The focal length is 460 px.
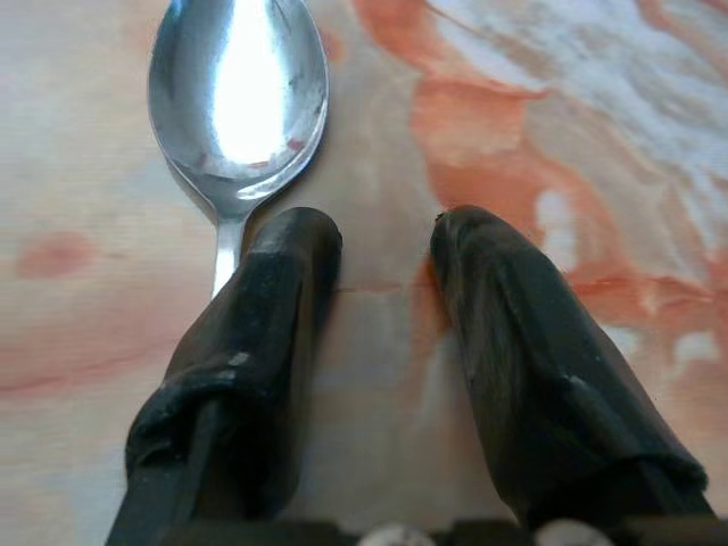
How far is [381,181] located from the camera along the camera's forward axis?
11.9 centimetres

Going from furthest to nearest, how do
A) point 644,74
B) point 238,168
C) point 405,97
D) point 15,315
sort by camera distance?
point 644,74 > point 405,97 > point 238,168 > point 15,315

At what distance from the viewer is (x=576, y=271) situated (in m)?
0.121

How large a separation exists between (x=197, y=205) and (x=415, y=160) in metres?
0.058

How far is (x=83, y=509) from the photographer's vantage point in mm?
76

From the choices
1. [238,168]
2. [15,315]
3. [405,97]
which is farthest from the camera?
[405,97]

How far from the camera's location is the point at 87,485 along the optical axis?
0.255 feet

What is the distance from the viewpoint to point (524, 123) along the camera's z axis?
13.9 cm

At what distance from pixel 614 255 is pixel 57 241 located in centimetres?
13.7

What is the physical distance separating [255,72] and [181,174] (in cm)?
3.3

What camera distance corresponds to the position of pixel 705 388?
0.366 ft

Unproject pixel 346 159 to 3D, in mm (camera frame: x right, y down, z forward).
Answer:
(-4, -29, 120)

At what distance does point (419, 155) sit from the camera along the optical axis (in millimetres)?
125

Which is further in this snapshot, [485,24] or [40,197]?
[485,24]

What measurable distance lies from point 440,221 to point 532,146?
0.152 feet

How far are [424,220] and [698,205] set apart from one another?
0.297ft

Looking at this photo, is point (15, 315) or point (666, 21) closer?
point (15, 315)

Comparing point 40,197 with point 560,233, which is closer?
point 40,197

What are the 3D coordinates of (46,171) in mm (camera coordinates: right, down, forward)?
(-71, -23, 102)

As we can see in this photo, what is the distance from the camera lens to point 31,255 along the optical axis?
0.094 m

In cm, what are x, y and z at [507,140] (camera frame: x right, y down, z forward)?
(4.4, -3.9, 13.5)

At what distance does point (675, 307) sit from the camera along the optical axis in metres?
0.121

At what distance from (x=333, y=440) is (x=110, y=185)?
0.244ft
